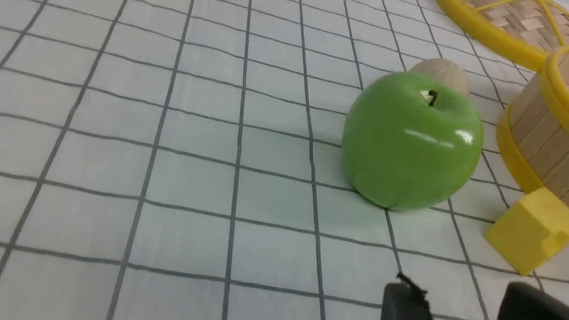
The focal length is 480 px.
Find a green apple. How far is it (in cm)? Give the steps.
Location: (412, 132)
Edge pixels: (350, 110), (469, 177)
Size in pixels = √((469 - 350)² + (177 - 110)²) = 137 px
Actual size ≈ 7.7 cm
Depth = focal length × actual size / size in pixels = 480 × 7.7 / 137 = 27.0 cm
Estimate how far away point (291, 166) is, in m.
0.299
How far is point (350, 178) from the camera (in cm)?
29.1
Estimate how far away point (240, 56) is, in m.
0.365
